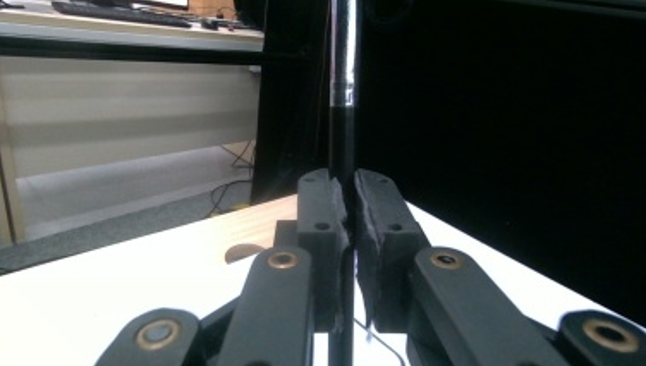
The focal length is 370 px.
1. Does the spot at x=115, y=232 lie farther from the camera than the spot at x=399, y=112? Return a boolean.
True
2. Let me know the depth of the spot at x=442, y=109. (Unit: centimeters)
About 114 centimeters
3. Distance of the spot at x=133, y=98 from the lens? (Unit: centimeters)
About 134 centimeters
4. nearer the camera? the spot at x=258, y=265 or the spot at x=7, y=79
The spot at x=258, y=265
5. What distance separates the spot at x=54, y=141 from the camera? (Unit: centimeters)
About 122 centimeters
